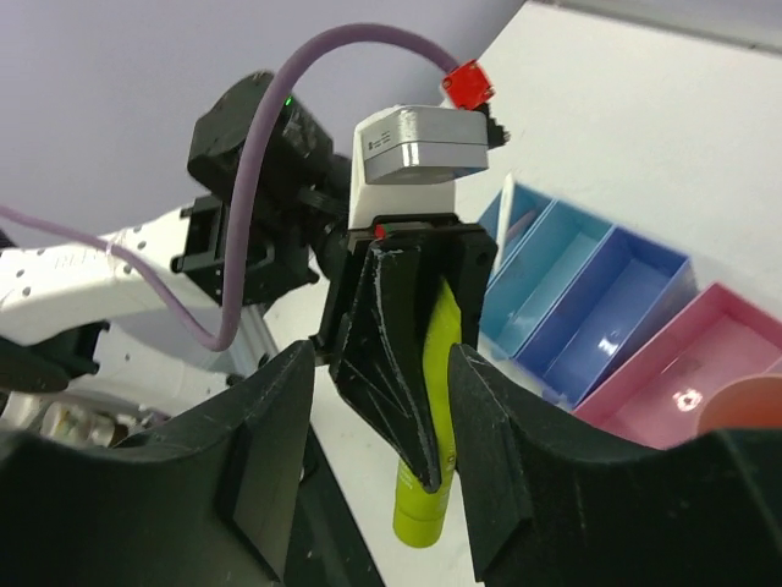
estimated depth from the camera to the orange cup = 32.2 centimeters
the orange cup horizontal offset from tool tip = 24.9 centimeters to the right
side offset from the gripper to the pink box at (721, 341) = 30.0 centimeters to the right
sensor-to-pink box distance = 42.4 centimeters
